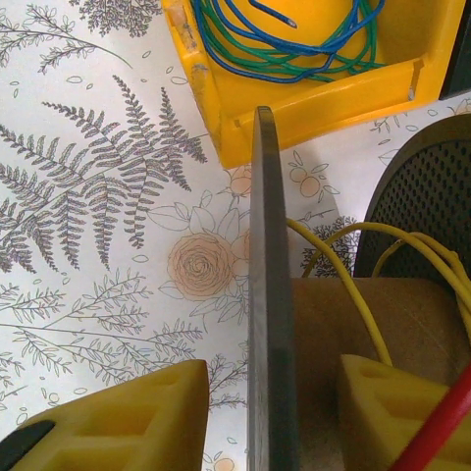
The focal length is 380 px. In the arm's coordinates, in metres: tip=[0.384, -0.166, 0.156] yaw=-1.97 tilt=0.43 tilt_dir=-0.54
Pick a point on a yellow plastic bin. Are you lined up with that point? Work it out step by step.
Yellow plastic bin: pixel (417, 29)
Going straight down, the gripper lands at: (253, 286)
Error right in the image ~ 0.079 m
Error up in the image ~ 0.129 m
Image right, in the arm's axes = (cos(yaw), sin(yaw)) = (cos(-1.97), sin(-1.97)) = (-0.389, -0.921)
Image up, in the arm's axes = (-sin(yaw), cos(yaw)) = (0.921, -0.389)
Move = error right * image right + error up * image up = 0.079 * (-0.389, -0.921) + 0.129 * (0.921, -0.389) = (0.088, -0.123) m
Goal = tip + move = (0.384, -0.166) + (0.088, -0.123) = (0.472, -0.289) m
Length of the move = sqrt(0.088**2 + (-0.123)**2) = 0.151 m
Lined up (within 0.02 m)? 0.151 >= 0.02, so no
